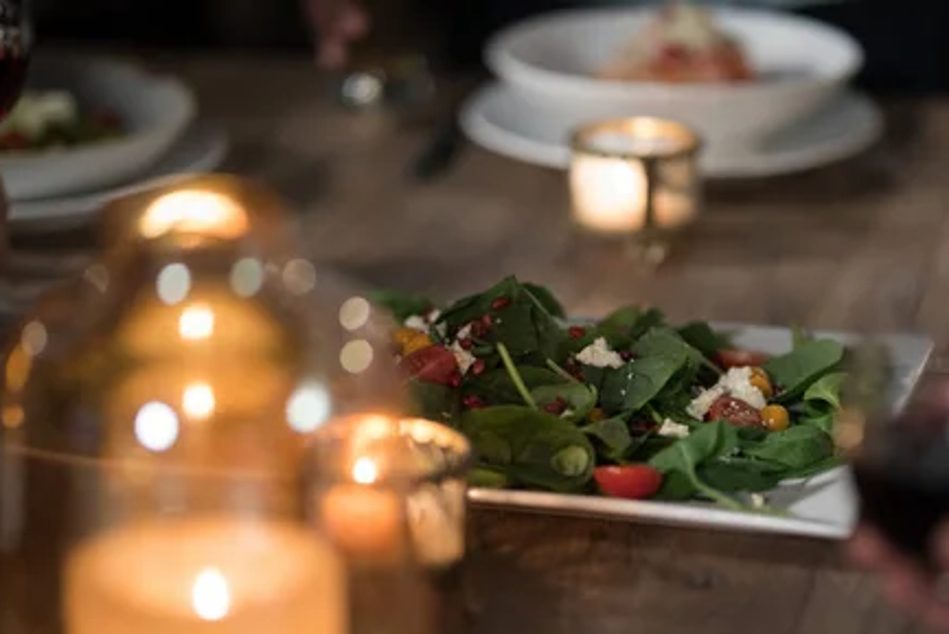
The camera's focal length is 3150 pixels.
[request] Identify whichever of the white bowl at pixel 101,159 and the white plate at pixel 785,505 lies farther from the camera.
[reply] The white bowl
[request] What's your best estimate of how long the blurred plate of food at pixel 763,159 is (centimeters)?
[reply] Around 26.9 cm
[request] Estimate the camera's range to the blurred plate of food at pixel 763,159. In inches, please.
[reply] Around 78.4 in
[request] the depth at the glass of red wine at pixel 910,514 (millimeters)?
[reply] Around 1188 mm
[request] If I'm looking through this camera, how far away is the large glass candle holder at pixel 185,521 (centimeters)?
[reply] Around 127.4 cm
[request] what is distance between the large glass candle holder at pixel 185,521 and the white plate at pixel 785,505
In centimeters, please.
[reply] Around 29.2 cm
